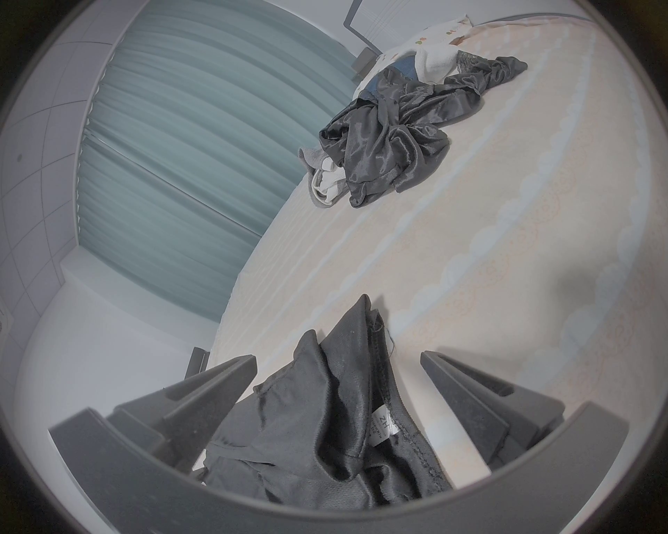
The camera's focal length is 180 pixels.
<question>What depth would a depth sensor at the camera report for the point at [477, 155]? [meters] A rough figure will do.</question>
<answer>0.12 meters</answer>
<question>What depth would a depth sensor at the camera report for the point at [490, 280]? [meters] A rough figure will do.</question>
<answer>0.09 meters</answer>
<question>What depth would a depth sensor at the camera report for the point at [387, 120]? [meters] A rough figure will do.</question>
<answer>0.17 meters</answer>
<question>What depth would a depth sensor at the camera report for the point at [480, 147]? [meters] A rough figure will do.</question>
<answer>0.12 meters</answer>
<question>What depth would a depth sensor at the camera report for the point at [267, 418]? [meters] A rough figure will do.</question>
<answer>0.18 meters</answer>
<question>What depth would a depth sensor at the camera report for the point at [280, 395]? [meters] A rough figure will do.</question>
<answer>0.19 meters</answer>
